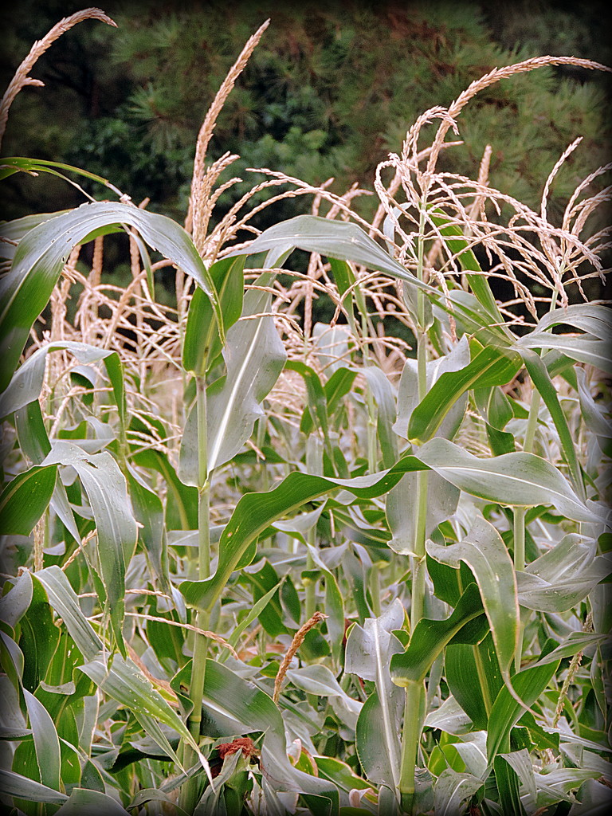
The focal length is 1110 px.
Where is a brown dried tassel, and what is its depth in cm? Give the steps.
Pixel: (293, 650)
Opposite edges: (272, 698), (315, 612)
Apparent span = sqrt((315 - 272)^2 + (698 - 612)^2) = 96 px
True span ≈ 15.3 cm
Depth = focal length * true span / apparent span = 1110 * 15.3 / 96 = 176.9 cm
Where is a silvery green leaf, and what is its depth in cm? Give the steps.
Pixel: (106, 519)
Opposite edges: (75, 445), (124, 650)
Apparent span = sqrt((124 - 75)^2 + (650 - 445)^2) = 211 px
True span ≈ 30.3 cm
Depth = focal length * true span / apparent span = 1110 * 30.3 / 211 = 159.4 cm
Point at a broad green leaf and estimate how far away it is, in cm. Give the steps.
Pixel: (431, 454)
Opposite edges: (182, 582), (558, 471)
Apparent span = sqrt((558 - 182)^2 + (582 - 471)^2) = 392 px
True span ≈ 57.9 cm
Depth = focal length * true span / apparent span = 1110 * 57.9 / 392 = 164.0 cm
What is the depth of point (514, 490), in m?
1.606
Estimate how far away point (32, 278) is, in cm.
158.1
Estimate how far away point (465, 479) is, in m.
1.618
